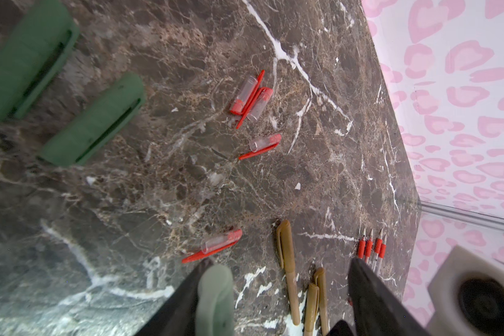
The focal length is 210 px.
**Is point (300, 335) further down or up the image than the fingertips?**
Down

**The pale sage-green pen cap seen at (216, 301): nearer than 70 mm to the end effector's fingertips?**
Yep

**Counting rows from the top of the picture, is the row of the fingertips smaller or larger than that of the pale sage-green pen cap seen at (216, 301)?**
Smaller

